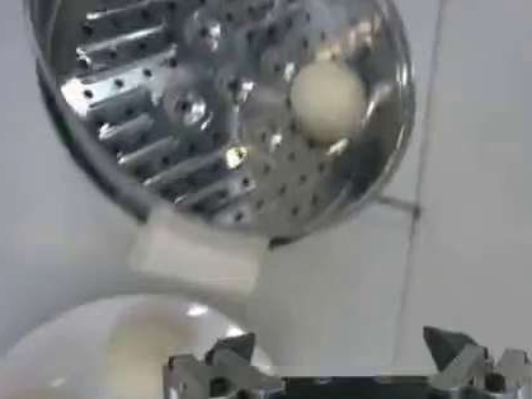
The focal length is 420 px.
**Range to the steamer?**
Around 14.2in

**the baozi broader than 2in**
Yes

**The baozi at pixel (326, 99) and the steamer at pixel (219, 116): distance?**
Around 3.8in

